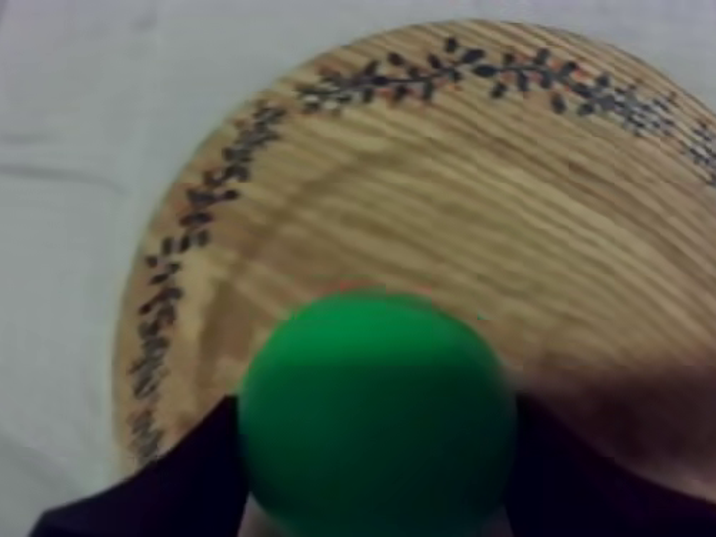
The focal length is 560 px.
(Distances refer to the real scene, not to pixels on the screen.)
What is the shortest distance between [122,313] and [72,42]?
200mm

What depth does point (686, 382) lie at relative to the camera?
0.584 ft

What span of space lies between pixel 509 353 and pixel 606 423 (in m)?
0.05

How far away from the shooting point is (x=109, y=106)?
0.978 ft

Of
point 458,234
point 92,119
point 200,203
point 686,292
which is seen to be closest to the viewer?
point 686,292

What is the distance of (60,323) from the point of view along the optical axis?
0.30 m

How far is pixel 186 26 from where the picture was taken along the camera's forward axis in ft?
0.92

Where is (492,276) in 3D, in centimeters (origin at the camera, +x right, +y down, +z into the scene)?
(5.2, 0.3, 21.1)

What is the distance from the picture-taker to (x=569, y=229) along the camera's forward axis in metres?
0.20

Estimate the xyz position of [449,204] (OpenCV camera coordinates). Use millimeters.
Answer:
(36, -25, 218)

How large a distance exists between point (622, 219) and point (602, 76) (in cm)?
5.7

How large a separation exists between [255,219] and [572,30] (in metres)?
0.16

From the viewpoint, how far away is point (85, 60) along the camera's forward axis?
0.31 meters

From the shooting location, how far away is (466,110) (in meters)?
0.21

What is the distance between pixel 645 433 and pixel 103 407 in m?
0.27

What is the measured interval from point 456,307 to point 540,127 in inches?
3.10

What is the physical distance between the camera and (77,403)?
291 millimetres

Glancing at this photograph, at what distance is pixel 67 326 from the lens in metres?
0.30

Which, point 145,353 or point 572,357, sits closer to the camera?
point 572,357

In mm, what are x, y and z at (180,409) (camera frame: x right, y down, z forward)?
(-86, 68, 254)

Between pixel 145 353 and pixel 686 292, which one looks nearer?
pixel 686 292

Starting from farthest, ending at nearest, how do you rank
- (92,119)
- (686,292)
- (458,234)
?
1. (92,119)
2. (458,234)
3. (686,292)

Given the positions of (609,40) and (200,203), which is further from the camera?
(200,203)
